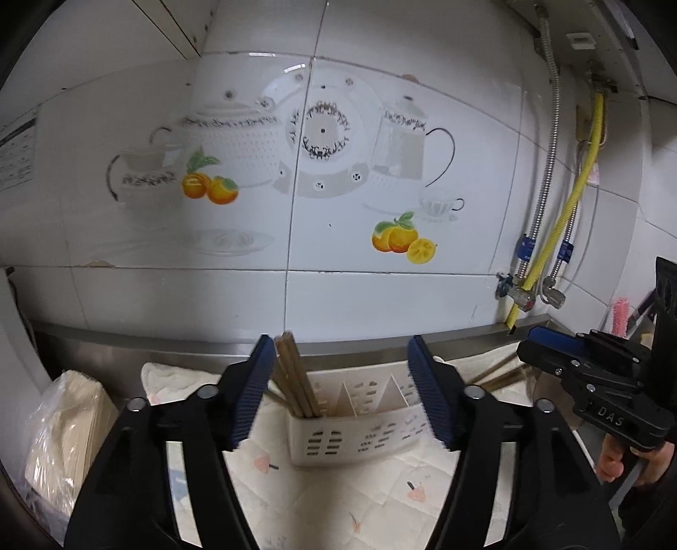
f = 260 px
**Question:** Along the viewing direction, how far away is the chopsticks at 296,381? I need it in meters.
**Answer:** 0.18

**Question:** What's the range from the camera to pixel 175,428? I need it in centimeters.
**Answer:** 6

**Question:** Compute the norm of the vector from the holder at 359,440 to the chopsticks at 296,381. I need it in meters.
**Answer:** 0.14

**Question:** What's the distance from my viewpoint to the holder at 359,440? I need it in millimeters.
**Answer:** 248

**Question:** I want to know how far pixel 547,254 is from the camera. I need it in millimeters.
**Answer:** 379

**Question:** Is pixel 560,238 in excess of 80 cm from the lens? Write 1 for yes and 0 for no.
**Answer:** 0

